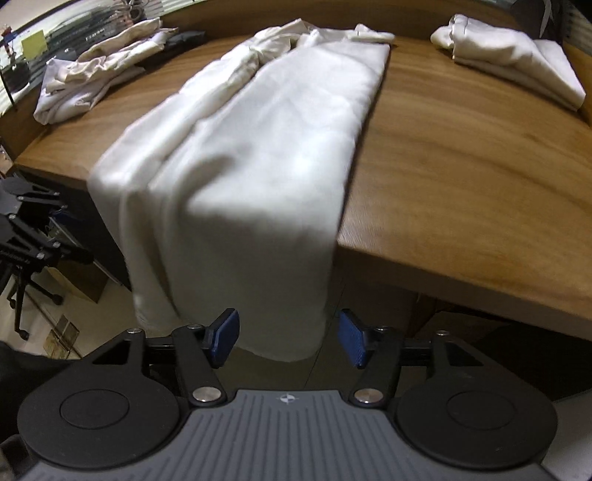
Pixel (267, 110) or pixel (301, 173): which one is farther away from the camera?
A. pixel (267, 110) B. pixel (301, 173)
A
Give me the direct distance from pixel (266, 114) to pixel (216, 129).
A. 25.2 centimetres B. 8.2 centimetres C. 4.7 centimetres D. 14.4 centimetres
C
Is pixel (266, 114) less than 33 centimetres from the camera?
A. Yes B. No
A
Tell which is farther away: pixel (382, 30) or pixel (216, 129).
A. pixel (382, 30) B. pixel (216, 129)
A
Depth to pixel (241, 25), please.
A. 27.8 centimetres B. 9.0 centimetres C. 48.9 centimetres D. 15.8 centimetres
C
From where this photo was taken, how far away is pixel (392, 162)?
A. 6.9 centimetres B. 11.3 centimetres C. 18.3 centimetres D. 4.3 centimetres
C
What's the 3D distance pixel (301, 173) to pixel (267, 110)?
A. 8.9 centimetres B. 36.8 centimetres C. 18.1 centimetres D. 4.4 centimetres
A
